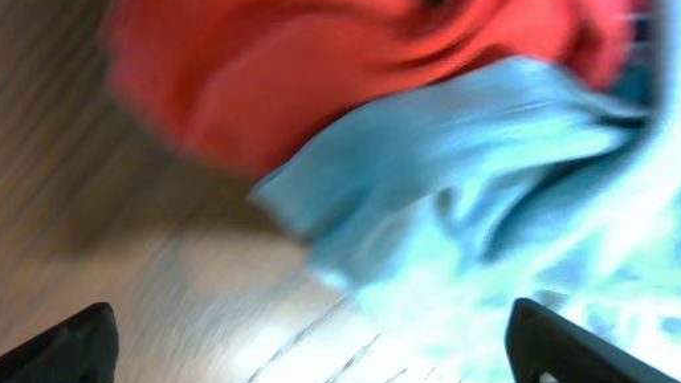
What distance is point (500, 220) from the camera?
0.412 ft

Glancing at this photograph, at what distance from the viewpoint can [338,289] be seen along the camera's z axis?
148 mm

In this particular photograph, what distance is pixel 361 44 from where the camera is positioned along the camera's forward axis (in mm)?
115

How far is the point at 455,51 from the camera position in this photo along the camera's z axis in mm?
117

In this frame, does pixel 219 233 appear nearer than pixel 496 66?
No

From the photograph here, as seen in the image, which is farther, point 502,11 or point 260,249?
point 260,249

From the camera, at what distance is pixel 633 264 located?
13.4 centimetres

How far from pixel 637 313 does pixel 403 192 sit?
8.7 cm

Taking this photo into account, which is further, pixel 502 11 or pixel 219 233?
pixel 219 233

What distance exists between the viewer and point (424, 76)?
0.117 metres

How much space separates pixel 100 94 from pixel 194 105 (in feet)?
0.108

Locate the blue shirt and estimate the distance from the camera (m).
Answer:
(485,168), 0.115 m

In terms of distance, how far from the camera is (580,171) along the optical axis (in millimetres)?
122

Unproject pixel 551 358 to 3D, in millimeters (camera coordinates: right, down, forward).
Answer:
(38, 30, 81)

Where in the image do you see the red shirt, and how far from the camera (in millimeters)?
(326, 49), 116 millimeters

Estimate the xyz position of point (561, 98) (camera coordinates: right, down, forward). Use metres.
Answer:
(0.056, -0.024, 0.113)

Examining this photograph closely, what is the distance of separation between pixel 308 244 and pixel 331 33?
6.7 cm

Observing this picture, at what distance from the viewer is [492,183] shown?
0.121m
